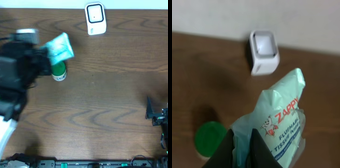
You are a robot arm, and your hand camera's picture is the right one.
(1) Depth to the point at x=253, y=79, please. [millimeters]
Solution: 504 mm.
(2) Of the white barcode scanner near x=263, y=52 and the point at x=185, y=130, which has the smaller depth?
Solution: The point at x=185, y=130.
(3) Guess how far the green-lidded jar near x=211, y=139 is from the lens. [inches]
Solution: 11.3 in.
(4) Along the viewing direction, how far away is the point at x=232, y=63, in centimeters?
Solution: 50.6 cm.
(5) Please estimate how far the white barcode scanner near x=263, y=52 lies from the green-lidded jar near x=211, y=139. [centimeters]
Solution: 31.3 cm.
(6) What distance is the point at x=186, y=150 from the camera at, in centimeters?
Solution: 32.9 cm.
